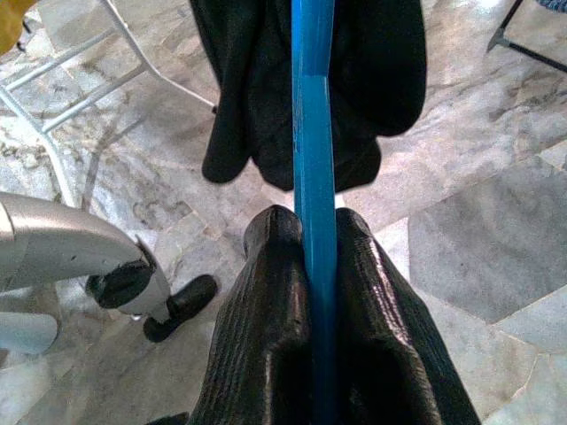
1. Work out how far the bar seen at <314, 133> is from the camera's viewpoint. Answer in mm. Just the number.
90
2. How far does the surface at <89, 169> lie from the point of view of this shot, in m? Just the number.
1.00
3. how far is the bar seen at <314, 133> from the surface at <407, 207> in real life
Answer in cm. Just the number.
82
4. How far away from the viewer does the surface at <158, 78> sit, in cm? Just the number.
103
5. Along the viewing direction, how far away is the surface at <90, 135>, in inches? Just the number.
42
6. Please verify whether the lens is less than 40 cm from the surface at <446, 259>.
no
